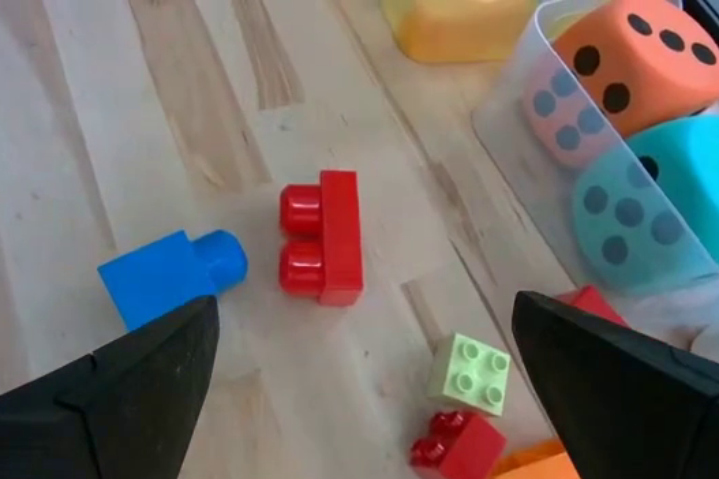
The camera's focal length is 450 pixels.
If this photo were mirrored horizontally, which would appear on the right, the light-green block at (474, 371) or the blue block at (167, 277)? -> the blue block
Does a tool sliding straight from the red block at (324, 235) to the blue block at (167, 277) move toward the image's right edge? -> no
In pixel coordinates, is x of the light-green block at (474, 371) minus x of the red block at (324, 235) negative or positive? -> positive
